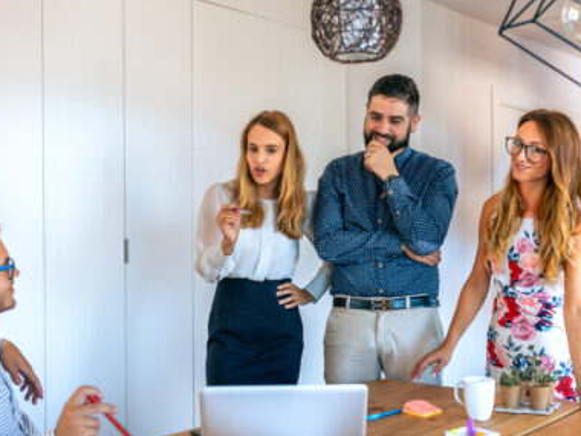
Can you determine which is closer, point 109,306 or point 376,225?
point 376,225

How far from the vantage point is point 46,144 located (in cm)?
336

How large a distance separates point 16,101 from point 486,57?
3307mm

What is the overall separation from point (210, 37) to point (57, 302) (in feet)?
5.19

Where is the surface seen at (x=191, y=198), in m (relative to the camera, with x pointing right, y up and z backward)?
(-0.50, 0.10, -3.94)

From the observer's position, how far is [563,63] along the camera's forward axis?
6298 mm

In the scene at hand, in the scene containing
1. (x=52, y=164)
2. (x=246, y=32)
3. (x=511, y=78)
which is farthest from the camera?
(x=511, y=78)

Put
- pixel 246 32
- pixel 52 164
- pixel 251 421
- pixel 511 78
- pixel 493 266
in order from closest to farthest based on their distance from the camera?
1. pixel 251 421
2. pixel 493 266
3. pixel 52 164
4. pixel 246 32
5. pixel 511 78

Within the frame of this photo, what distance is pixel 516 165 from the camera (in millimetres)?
2373

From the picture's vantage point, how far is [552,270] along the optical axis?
88.0 inches

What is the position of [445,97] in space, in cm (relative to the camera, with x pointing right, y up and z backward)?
(99, 77, -486)

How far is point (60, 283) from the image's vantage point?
340cm

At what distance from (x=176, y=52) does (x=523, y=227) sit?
2173mm

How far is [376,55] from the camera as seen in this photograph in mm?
2382

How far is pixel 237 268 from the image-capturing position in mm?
2696

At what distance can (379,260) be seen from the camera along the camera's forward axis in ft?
8.82

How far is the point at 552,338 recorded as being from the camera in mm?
2309

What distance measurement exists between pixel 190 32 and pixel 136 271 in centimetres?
124

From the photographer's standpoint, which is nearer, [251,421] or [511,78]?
[251,421]

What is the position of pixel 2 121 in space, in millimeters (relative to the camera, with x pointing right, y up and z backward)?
(-1183, 395, -3207)

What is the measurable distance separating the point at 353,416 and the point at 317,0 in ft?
4.68

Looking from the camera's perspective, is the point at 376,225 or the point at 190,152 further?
the point at 190,152

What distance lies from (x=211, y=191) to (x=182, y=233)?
1.14m
